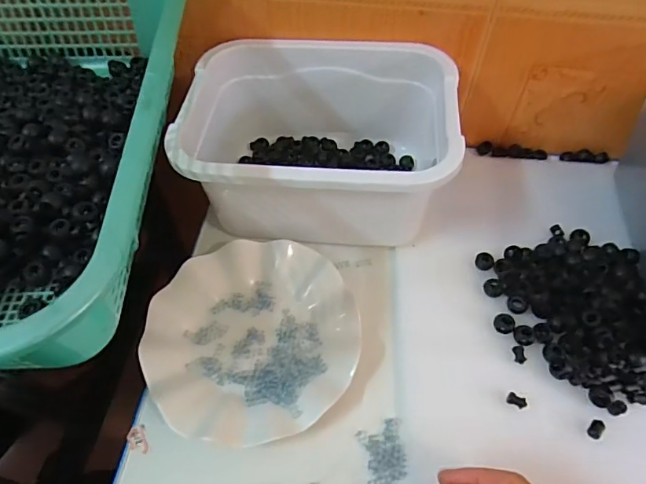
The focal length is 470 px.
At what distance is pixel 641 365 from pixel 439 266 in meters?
0.182

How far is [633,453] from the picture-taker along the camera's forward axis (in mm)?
359

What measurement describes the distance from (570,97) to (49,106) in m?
0.518

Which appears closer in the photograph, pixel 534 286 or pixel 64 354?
pixel 64 354

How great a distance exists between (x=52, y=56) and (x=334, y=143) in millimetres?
305

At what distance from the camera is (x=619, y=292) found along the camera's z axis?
41.2 cm

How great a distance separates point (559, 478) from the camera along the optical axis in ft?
1.155

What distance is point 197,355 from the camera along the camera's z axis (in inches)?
15.93

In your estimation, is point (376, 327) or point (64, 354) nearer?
point (64, 354)

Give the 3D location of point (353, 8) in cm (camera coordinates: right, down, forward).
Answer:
(2.9, -22.7, 45.2)

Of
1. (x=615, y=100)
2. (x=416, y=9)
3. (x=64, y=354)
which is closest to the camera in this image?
(x=64, y=354)

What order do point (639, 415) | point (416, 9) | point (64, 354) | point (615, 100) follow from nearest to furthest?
point (64, 354)
point (639, 415)
point (416, 9)
point (615, 100)

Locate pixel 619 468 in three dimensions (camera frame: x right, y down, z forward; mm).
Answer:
(226, 172, 355)

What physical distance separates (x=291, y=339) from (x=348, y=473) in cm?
11.7

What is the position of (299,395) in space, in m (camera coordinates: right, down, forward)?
(-0.019, 0.124, 0.378)

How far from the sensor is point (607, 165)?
0.543 metres

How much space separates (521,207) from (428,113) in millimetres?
143

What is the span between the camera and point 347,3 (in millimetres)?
451

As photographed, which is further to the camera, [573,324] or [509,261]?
[509,261]

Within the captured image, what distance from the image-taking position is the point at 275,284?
44.5 centimetres

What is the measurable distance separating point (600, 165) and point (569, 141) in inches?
1.76

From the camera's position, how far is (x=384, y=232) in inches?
17.85

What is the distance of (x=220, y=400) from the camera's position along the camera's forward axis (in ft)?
1.241
